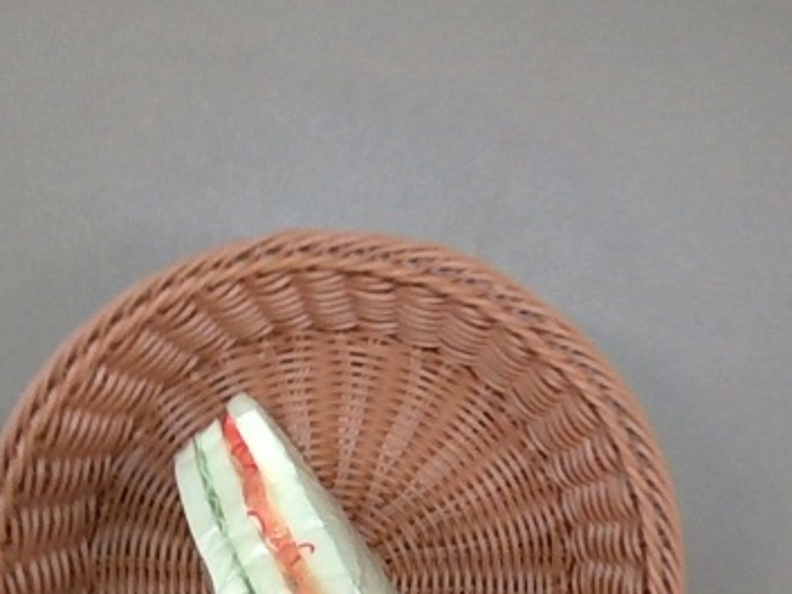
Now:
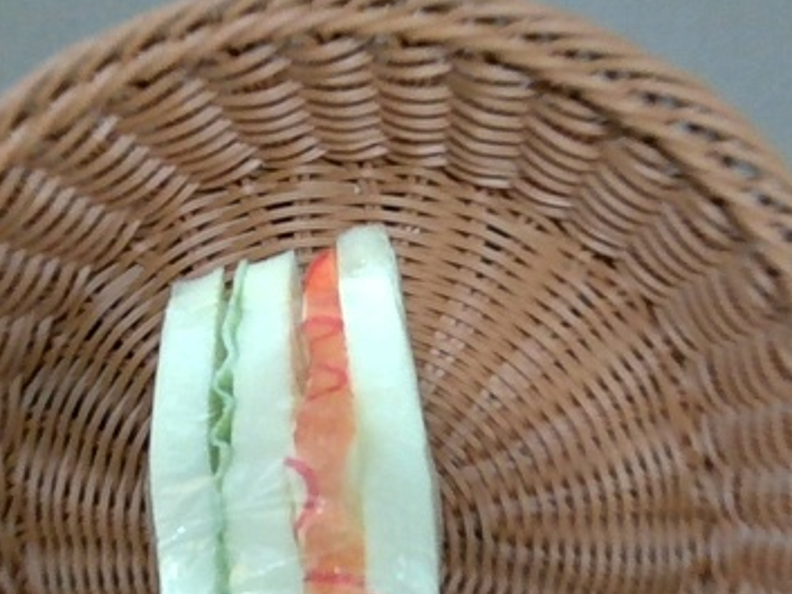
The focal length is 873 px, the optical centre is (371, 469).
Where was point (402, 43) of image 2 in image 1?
[258, 276]
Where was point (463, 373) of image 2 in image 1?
[365, 448]
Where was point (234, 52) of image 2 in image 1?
[163, 311]
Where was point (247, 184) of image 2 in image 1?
[194, 374]
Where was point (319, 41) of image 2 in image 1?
[210, 289]
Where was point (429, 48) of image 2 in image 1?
[275, 273]
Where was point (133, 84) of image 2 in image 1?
[111, 346]
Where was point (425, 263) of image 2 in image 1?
[319, 387]
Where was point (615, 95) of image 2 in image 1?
[388, 268]
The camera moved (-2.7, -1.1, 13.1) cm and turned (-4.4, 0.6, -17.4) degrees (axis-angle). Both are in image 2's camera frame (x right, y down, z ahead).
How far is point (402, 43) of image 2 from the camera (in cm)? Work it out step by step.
Same point in image 1: (258, 276)
Lens distortion: small
With the camera's turn undone = (258, 276) rotated by (4.4, -0.6, 17.4) degrees = (321, 178)
Shift in y = 178 - 43 = 135 px
Pixels from centre = 178 - 469 = -291 px
Depth = (focal length * move down - pixels from centre * move ahead) / shift = (873 * (-1.1) - (-291) * 13.1) / 135 = (-960.3 - (-3812.1)) / 135 = 2851.8 / 135 = 21.1 cm
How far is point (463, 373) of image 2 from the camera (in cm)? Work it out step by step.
Same point in image 1: (365, 448)
Lens distortion: small
With the camera's turn undone = (365, 448) rotated by (4.4, -0.6, 17.4) degrees = (373, 379)
Shift in x = 373 - 463 = -90 px
Pixels from centre = 373 - 371 = 2 px
Depth = (focal length * move right - pixels from centre * move ahead) / shift = (873 * (-2.7) - 2 * 13.1) / (-90) = (-2357.1 - 26.2) / (-90) = -2383.3 / (-90) = 26.5 cm
